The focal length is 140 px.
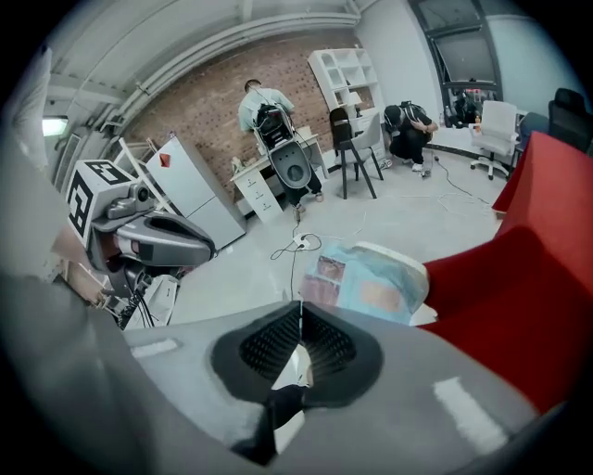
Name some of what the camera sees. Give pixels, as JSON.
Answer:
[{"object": "wrapper", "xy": [371, 284]}]

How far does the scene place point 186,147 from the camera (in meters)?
1.252

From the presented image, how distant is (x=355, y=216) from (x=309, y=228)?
1.523ft

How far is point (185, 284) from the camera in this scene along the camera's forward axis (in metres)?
1.705

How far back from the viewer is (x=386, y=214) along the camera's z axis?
111.8cm

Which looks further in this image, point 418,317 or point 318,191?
point 318,191

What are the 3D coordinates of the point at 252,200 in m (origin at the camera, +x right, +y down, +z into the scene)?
(-0.600, -0.428, 1.740)

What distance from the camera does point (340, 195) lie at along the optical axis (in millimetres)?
1665

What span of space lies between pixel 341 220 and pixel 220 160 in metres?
1.927

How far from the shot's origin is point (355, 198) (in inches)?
58.76

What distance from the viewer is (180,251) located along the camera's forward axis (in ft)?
0.381

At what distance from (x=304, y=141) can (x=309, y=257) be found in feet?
4.572

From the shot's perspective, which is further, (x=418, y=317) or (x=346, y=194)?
(x=346, y=194)

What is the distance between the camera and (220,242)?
1834mm

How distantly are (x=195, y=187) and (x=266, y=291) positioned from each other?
4.661 feet

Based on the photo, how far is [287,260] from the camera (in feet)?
4.064

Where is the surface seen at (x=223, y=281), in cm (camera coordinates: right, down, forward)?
(-82.7, 52.5, 139.6)

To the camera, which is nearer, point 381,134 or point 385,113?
point 385,113
